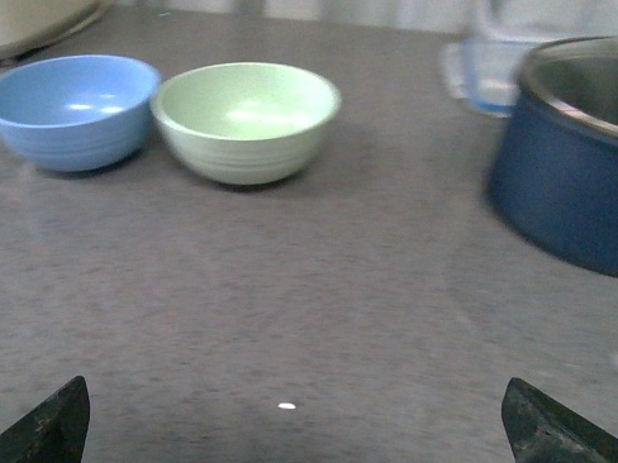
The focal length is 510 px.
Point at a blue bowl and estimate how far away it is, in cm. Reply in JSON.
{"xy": [67, 113], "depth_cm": 43.4}
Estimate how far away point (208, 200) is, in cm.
36.8
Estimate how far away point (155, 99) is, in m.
0.366
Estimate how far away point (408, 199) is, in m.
0.369
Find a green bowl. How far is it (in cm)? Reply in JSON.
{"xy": [245, 123], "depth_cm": 43.0}
